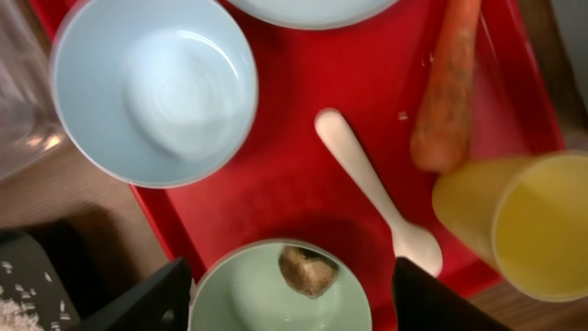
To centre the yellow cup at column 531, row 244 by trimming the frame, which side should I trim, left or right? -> left
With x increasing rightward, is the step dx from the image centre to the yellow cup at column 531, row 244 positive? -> yes
